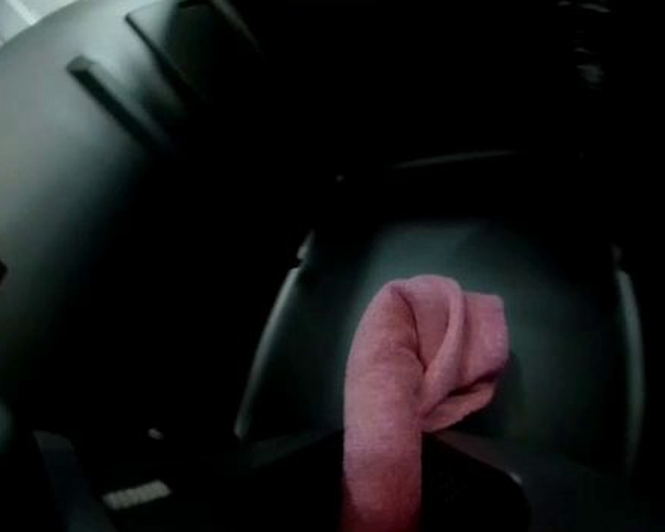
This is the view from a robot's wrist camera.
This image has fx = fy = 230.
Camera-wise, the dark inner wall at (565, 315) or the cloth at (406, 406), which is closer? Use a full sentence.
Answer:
Weighing the dark inner wall at (565, 315) against the cloth at (406, 406) for camera distance, the nearer is the cloth.
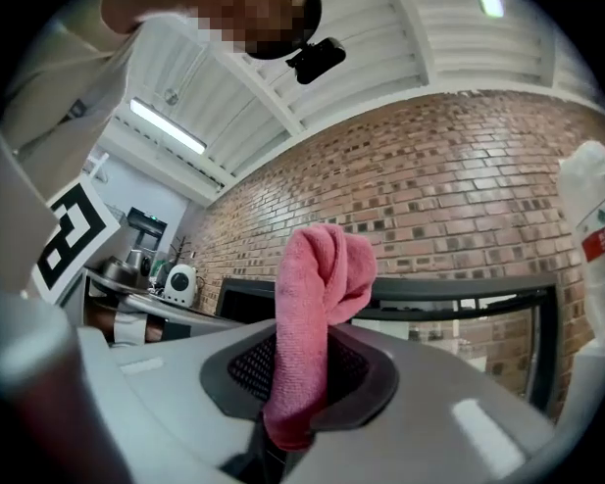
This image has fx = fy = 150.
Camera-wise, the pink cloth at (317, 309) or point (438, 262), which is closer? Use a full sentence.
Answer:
Weighing the pink cloth at (317, 309) against point (438, 262) for camera distance, the nearer is the pink cloth at (317, 309).
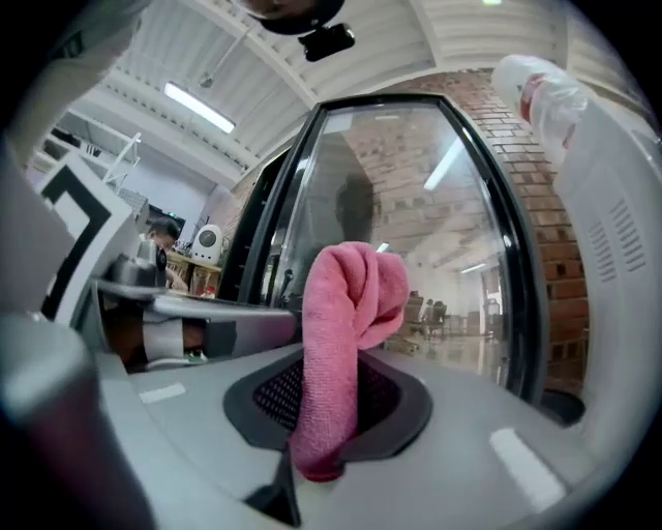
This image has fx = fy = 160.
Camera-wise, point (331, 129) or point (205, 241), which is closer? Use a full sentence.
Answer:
Weighing point (331, 129) against point (205, 241) for camera distance, the nearer is point (331, 129).
